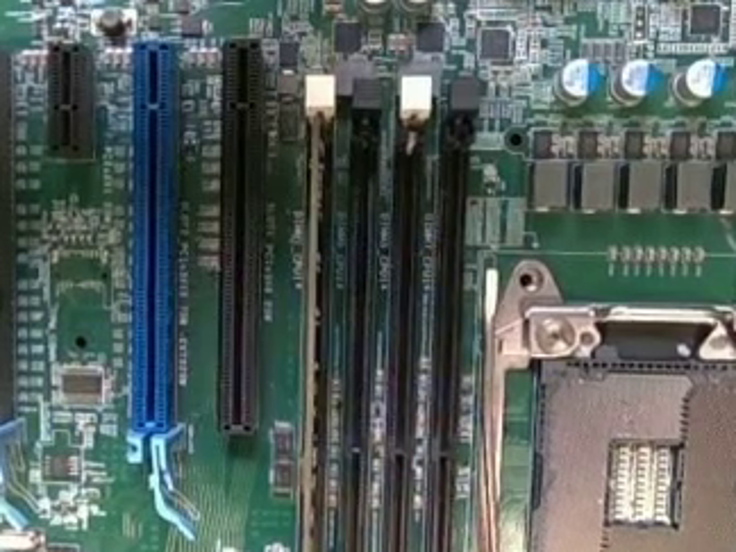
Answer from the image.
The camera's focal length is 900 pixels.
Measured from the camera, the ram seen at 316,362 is 21.3 centimetres away.
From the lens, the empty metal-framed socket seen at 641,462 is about 21.8 centimetres away.
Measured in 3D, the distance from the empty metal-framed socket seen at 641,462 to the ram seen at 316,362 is 8.0 centimetres.
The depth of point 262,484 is 21.4 centimetres.
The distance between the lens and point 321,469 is 21.3 centimetres.
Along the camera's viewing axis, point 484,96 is 21.7 centimetres out.
